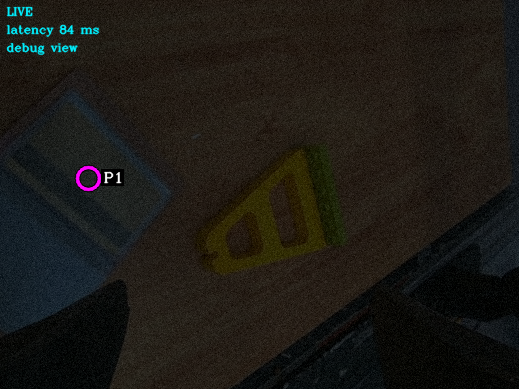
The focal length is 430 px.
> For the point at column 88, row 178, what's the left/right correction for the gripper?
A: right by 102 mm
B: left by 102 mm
B
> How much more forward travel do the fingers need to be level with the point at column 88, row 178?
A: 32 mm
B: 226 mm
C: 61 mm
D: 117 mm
D
